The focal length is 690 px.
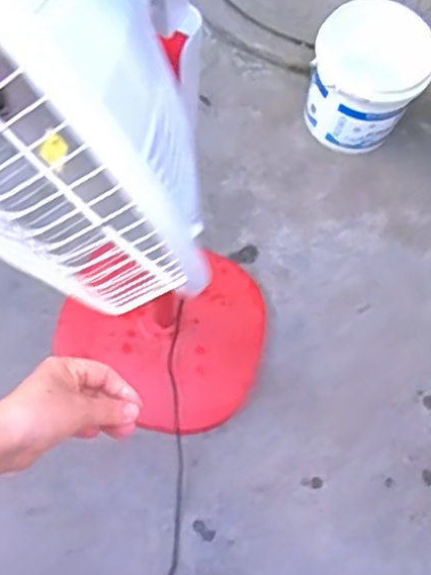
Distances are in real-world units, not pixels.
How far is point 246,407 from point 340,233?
1.586ft

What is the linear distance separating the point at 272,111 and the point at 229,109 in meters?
0.11

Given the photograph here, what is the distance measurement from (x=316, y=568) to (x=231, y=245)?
0.71 metres

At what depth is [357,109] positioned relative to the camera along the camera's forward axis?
1.53m

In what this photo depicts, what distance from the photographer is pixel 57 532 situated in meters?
1.24

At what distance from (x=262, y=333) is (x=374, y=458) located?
1.109 feet

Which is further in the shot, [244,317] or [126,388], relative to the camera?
[244,317]

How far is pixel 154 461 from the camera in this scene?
130.2cm

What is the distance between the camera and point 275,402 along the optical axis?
4.522ft

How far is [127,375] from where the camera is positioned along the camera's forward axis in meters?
1.36

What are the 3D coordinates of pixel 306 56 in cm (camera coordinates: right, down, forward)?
(22.8, -58.0, 175.6)

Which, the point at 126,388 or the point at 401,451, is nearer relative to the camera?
the point at 126,388

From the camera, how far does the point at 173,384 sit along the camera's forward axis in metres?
1.34

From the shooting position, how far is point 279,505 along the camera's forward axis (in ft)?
4.24

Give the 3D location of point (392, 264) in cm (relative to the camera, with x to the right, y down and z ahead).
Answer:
(40.1, -5.2, 156.1)

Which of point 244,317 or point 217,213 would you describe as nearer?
point 244,317

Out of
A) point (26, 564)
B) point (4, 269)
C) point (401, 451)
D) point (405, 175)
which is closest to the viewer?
point (26, 564)

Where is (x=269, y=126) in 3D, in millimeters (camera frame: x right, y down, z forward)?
(136, -401, 1742)

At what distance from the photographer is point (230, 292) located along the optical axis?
1.44m

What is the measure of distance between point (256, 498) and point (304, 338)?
359 millimetres

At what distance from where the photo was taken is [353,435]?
4.498 feet

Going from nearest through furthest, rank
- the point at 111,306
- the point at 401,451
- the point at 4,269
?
1. the point at 111,306
2. the point at 401,451
3. the point at 4,269

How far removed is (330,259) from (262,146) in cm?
35.5
